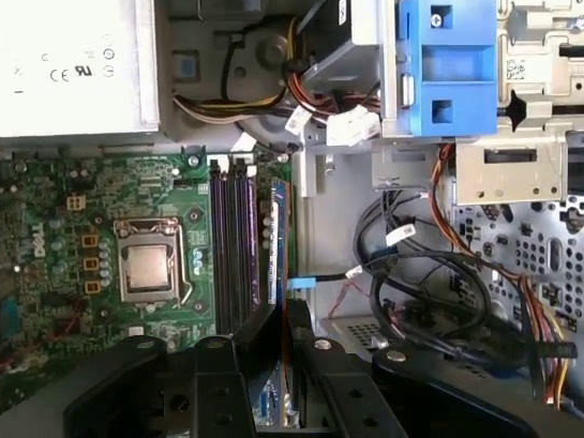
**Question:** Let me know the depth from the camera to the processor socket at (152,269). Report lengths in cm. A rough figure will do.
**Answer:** 34

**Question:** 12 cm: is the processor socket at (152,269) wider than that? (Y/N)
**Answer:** N

